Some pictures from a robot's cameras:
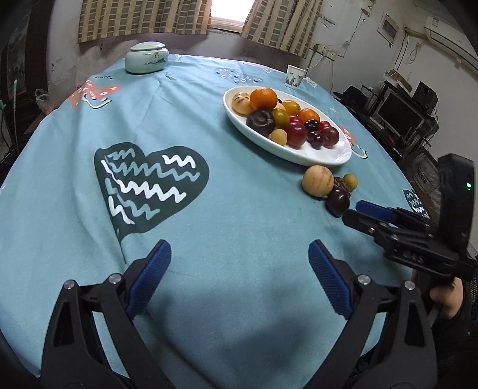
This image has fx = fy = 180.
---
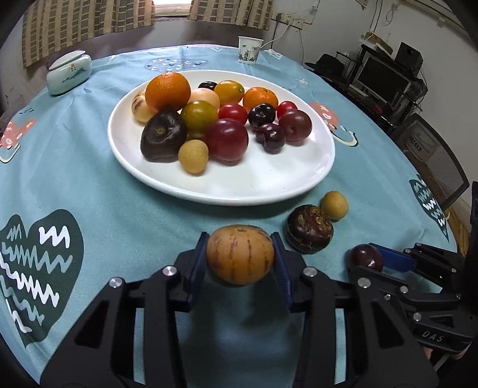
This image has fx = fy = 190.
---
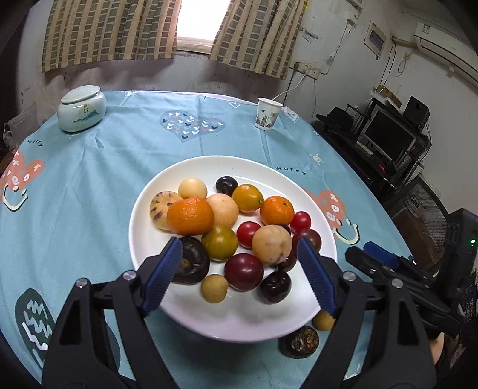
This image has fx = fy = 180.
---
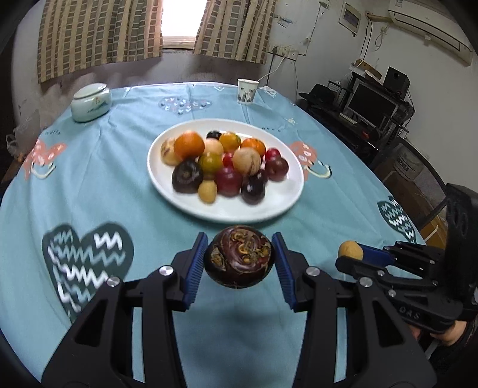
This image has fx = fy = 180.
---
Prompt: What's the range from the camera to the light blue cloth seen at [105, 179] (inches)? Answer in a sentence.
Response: The depth at the light blue cloth seen at [105, 179] is 9.5 in.

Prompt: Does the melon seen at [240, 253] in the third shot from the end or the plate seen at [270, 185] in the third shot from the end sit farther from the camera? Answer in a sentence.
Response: Of the melon seen at [240, 253] in the third shot from the end and the plate seen at [270, 185] in the third shot from the end, the one with the larger depth is the plate.

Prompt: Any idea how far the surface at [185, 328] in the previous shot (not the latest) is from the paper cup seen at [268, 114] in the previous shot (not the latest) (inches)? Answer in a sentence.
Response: The direct distance between the surface at [185, 328] in the previous shot (not the latest) and the paper cup seen at [268, 114] in the previous shot (not the latest) works out to 19.6 in.

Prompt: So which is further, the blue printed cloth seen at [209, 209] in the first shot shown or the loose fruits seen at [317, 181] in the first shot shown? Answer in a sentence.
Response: In terms of distance to the camera, between the blue printed cloth seen at [209, 209] in the first shot shown and the loose fruits seen at [317, 181] in the first shot shown the larger belongs to the loose fruits.

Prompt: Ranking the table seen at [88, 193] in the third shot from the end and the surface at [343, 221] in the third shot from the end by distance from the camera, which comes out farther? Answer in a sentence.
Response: Seen from the camera, of the table seen at [88, 193] in the third shot from the end and the surface at [343, 221] in the third shot from the end the further one is the surface at [343, 221] in the third shot from the end.

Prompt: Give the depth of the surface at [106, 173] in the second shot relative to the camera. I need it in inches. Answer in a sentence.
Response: The surface at [106, 173] in the second shot has a depth from the camera of 5.7 in.

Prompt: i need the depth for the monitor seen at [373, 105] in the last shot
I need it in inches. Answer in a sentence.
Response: Seen from the camera, the monitor seen at [373, 105] in the last shot lies at a depth of 42.8 in.

